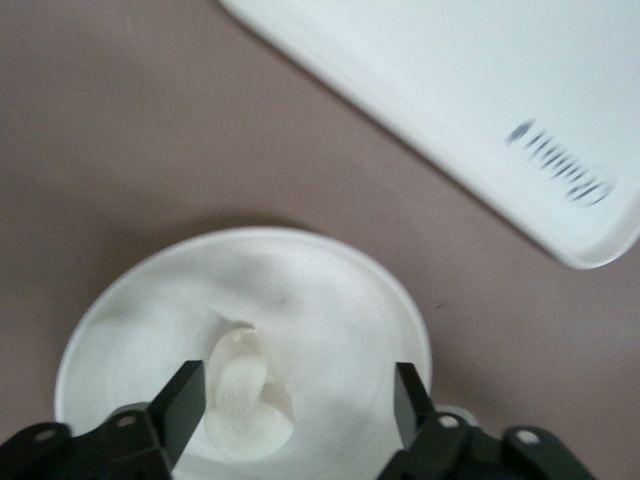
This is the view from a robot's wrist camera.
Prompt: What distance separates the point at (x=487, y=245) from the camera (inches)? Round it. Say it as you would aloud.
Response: nine inches

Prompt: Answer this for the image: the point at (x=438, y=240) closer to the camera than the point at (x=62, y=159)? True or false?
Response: false

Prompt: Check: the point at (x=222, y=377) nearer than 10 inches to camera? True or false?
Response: true

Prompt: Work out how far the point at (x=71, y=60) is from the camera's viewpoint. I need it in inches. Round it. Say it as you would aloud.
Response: six inches

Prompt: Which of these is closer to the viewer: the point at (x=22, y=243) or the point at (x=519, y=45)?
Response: the point at (x=22, y=243)

